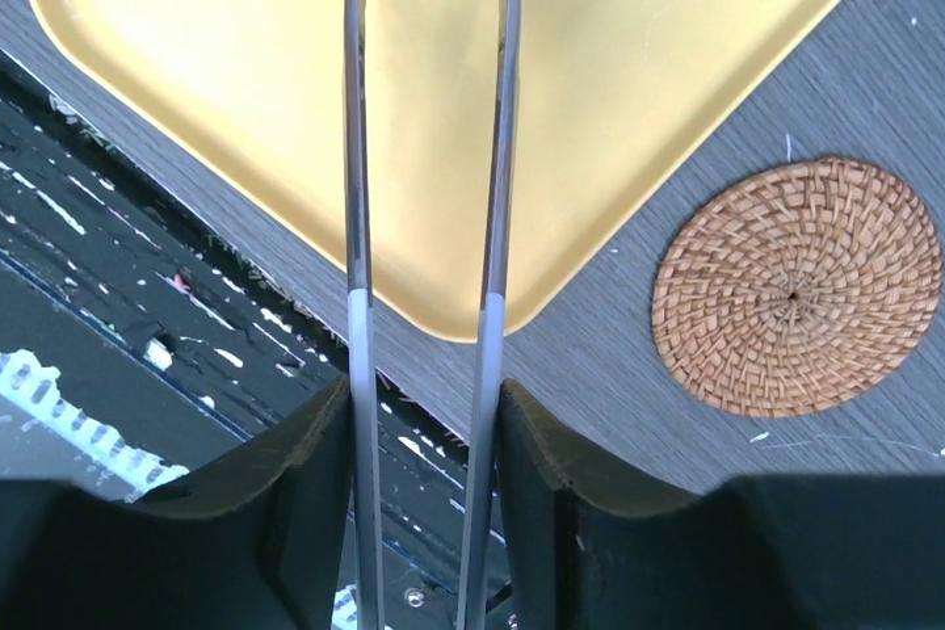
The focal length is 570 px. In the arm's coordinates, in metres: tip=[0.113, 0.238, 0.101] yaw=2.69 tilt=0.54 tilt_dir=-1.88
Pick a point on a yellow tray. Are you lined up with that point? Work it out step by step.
Yellow tray: pixel (639, 68)
Going straight down, the gripper lands at: (444, 293)
Gap right in the image ~ 0.068 m
Gap up in the image ~ 0.084 m
Image right, in the arm's axes = (cos(yaw), sin(yaw)) = (cos(2.69), sin(2.69)) = (-0.900, 0.436)
Image up, in the arm's axes = (-sin(yaw), cos(yaw)) = (-0.436, -0.900)
Move = gap right * image right + gap up * image up = 0.068 * (-0.900, 0.436) + 0.084 * (-0.436, -0.900) = (-0.098, -0.046) m
New position = tip + move = (0.113, 0.238) + (-0.098, -0.046) = (0.015, 0.192) m
Length of the move = sqrt((-0.098)**2 + (-0.046)**2) = 0.108 m
Lined up (within 0.02 m)? 0.108 >= 0.02, so no
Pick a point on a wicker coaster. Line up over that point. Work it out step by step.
Wicker coaster: pixel (798, 288)
Going straight down, the gripper lands at: (444, 293)
Gap right in the image ~ 0.137 m
Gap up in the image ~ 0.006 m
Image right, in the arm's axes = (cos(yaw), sin(yaw)) = (cos(2.69), sin(2.69)) = (-0.900, 0.436)
Image up, in the arm's axes = (-sin(yaw), cos(yaw)) = (-0.436, -0.900)
Move = gap right * image right + gap up * image up = 0.137 * (-0.900, 0.436) + 0.006 * (-0.436, -0.900) = (-0.126, 0.054) m
New position = tip + move = (0.113, 0.238) + (-0.126, 0.054) = (-0.013, 0.292) m
Length of the move = sqrt((-0.126)**2 + 0.054**2) = 0.137 m
Lined up before the move (within 0.02 m)? 0.137 >= 0.02, so no
